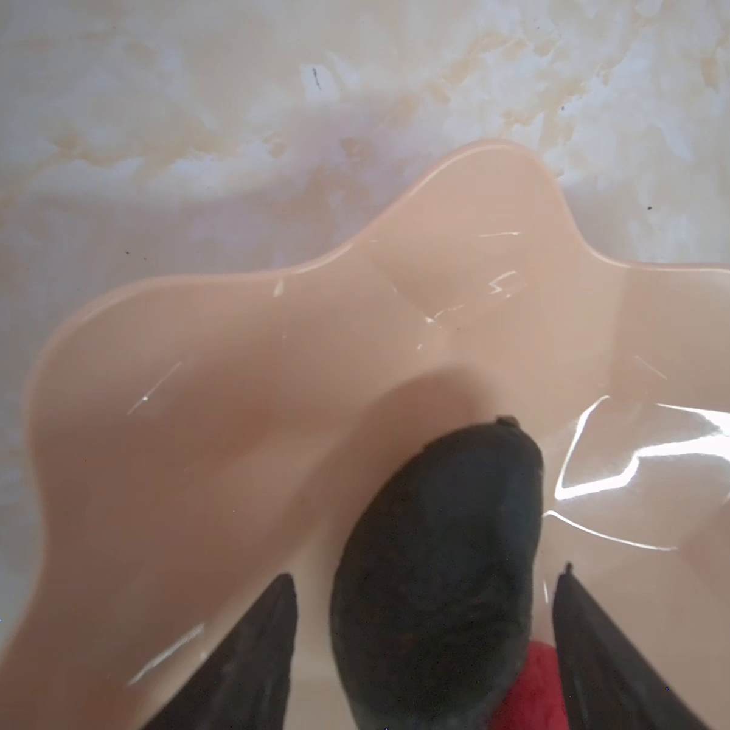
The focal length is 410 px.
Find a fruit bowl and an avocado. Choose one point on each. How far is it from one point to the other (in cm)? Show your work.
Fruit bowl: at (228, 404), depth ≈ 10.3 cm
Avocado: at (431, 589), depth ≈ 10.1 cm
Difference across the image ≈ 6.6 cm
Depth difference = 10.3 - 10.1 = 0.2 cm
Straight-line distance = √(difference across the image² + depth difference²) = √(6.6² + 0.2²) = 6.6 cm
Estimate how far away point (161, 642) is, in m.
0.102
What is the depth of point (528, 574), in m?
0.109
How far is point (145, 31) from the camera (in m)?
0.141
